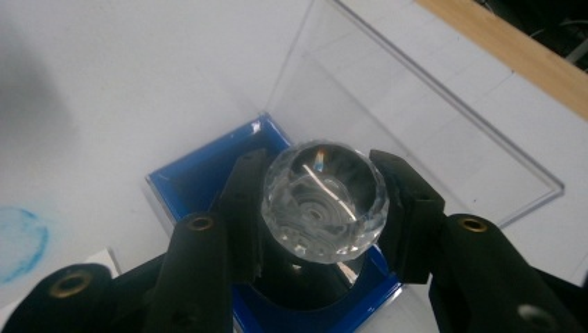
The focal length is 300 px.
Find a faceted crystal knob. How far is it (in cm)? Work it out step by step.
Position in the image: (325, 194)
Opposite edges: (325, 142), (325, 262)
Apparent size = 262 - 142 = 120 px
Actual size ~ 3.6 cm
Depth = focal length * actual size / apparent size = 300 * 3.6 / 120 = 9.0 cm
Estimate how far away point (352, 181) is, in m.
0.09
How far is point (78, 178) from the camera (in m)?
0.19
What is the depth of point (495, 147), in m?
0.23
